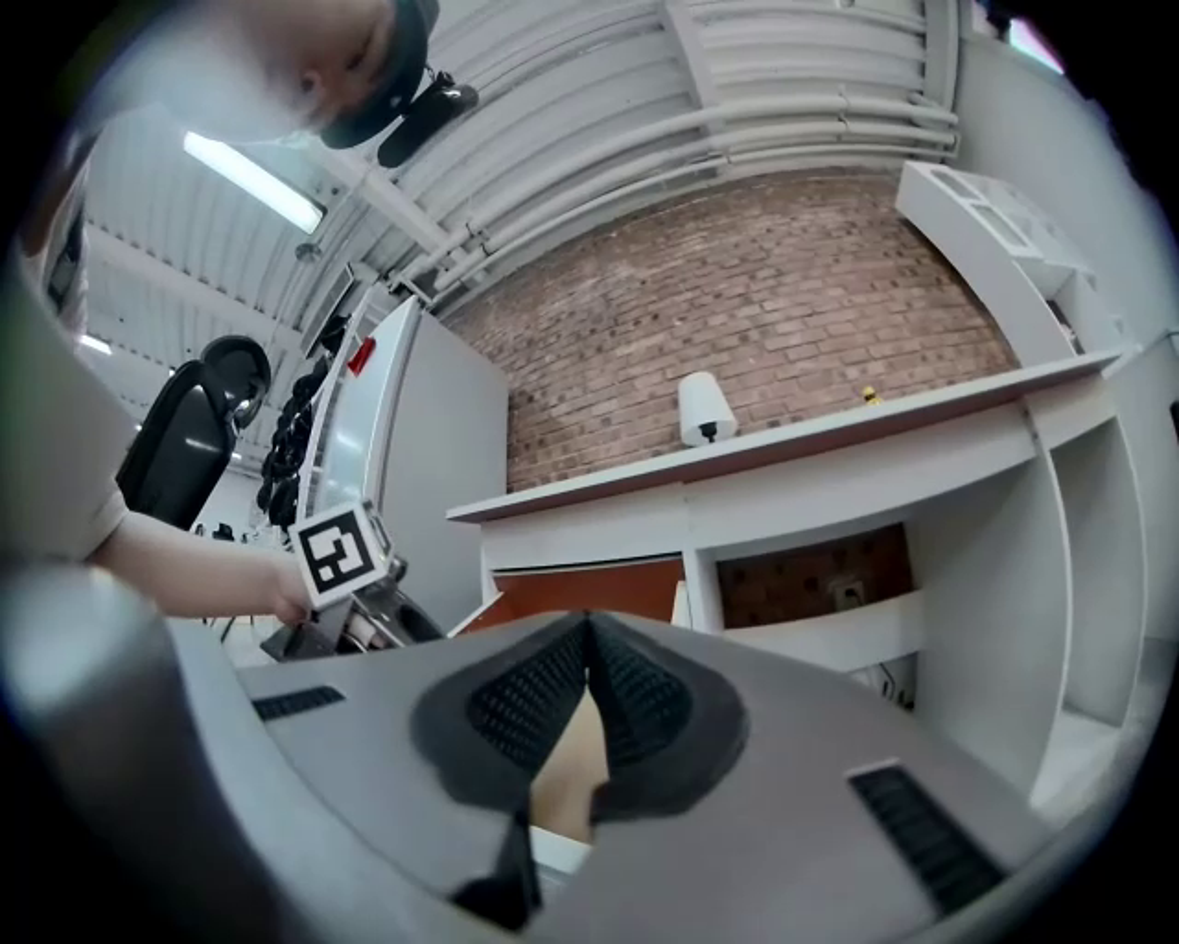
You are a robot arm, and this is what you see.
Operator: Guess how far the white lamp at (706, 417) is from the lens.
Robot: 68.0 cm
